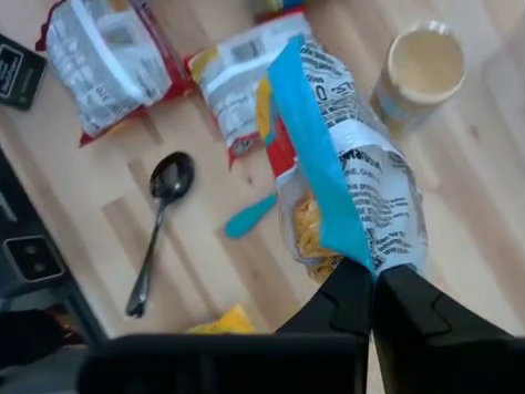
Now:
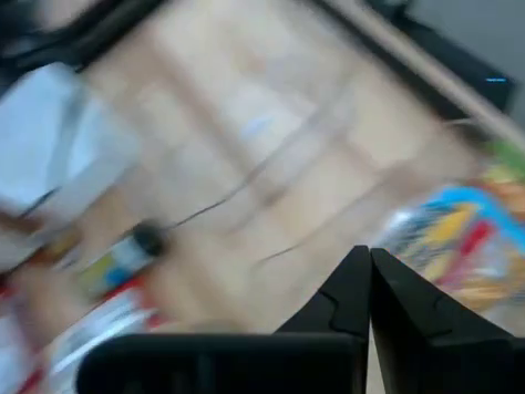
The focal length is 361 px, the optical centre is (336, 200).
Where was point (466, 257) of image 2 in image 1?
out of view
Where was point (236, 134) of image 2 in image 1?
out of view
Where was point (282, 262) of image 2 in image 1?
[475, 32]
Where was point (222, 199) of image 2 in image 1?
out of view
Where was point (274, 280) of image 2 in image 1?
[463, 48]
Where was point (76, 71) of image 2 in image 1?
out of view
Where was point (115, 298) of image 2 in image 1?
[291, 17]
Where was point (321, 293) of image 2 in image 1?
on the gripper
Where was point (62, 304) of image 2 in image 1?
[198, 20]
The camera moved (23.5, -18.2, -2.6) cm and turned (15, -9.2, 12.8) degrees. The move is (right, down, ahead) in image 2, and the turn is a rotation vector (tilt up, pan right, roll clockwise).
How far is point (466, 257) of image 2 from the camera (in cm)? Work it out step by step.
In image 1: out of view, so can't triangulate
Depth by eye ~ 28.2 cm
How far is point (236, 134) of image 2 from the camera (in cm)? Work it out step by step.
In image 1: out of view, so can't triangulate
Depth by eye ~ 46.6 cm
